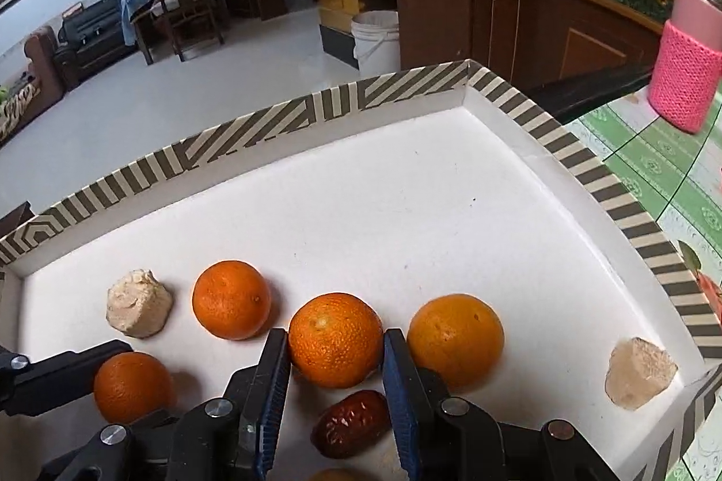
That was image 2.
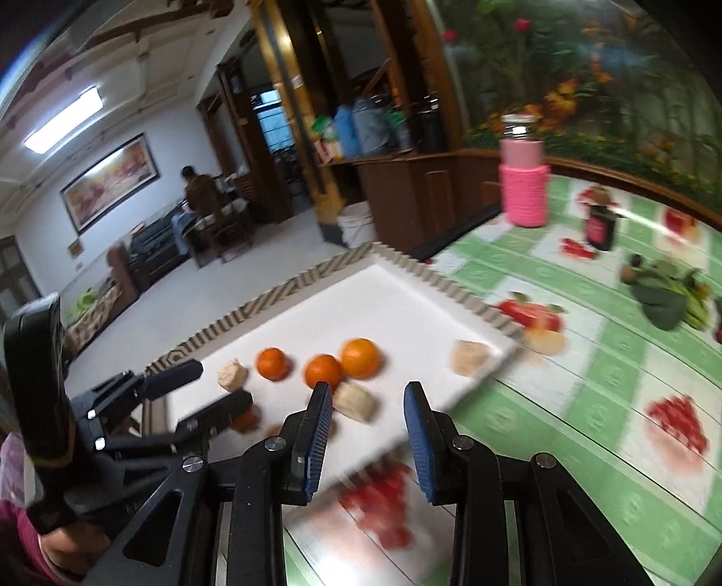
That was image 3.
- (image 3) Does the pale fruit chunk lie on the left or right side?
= right
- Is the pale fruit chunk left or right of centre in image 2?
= left
